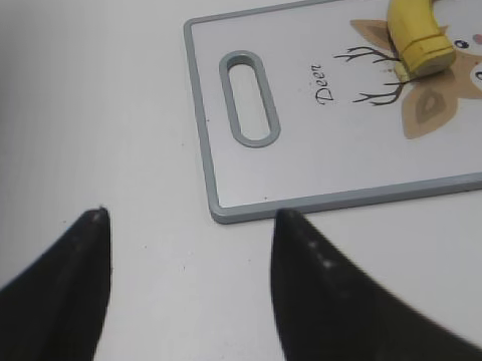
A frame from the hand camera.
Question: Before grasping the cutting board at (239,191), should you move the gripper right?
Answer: yes

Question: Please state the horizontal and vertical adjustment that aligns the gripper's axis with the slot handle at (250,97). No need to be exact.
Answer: right 6 cm and down 6 cm

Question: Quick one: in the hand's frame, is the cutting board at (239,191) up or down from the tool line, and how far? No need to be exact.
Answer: down 11 cm

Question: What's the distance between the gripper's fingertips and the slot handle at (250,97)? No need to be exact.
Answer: 32 cm

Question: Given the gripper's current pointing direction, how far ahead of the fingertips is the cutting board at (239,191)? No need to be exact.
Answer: 23 cm

